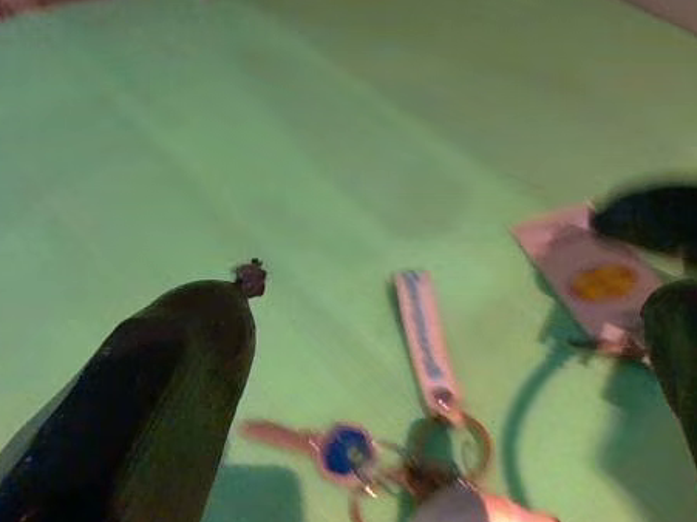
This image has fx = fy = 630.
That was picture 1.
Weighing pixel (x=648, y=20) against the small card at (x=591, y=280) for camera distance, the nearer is the small card at (x=591, y=280).
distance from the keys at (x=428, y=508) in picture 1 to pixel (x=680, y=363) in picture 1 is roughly 0.14 meters
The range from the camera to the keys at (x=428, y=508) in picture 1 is 0.20 meters.
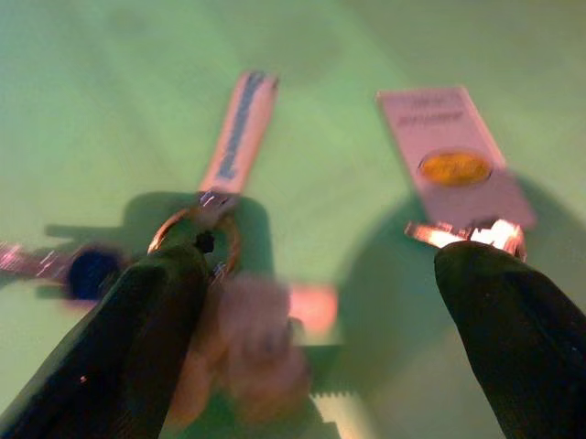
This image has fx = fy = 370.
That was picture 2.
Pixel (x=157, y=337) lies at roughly 0.07 meters from the camera.
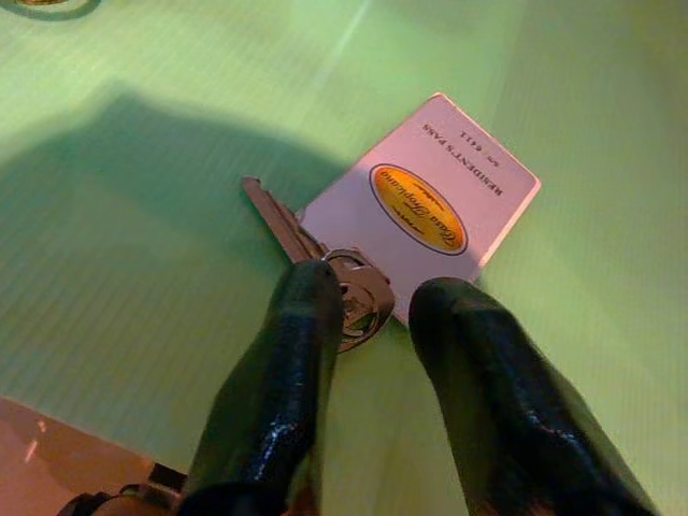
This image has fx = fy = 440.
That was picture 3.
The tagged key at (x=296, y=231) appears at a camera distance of 0.12 meters.
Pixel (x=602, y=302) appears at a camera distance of 0.16 meters.
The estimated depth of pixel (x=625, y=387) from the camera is 0.15 meters.
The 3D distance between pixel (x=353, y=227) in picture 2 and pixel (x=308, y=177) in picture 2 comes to 0.03 meters.
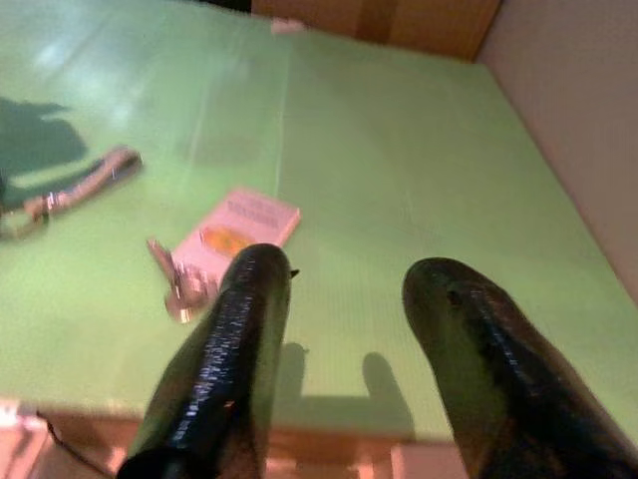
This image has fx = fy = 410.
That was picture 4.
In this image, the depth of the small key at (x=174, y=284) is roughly 0.21 meters.
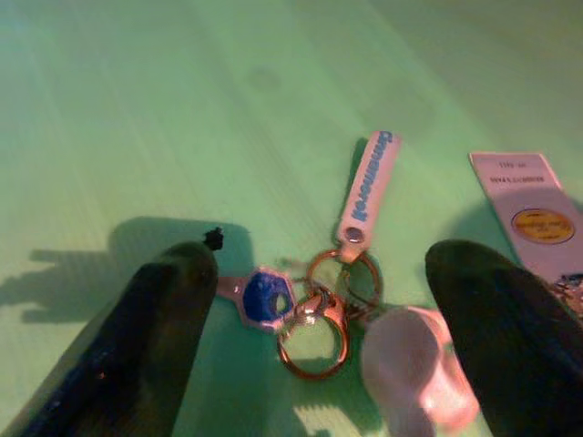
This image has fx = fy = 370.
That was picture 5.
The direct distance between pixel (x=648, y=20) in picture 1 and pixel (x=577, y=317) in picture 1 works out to 0.33 meters.
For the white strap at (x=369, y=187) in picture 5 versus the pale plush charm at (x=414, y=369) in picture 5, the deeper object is the white strap.
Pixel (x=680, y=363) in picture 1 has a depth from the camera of 0.09 meters.
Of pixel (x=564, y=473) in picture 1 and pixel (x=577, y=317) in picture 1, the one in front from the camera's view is pixel (x=564, y=473) in picture 1.
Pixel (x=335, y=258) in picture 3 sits 0.11 meters from the camera.
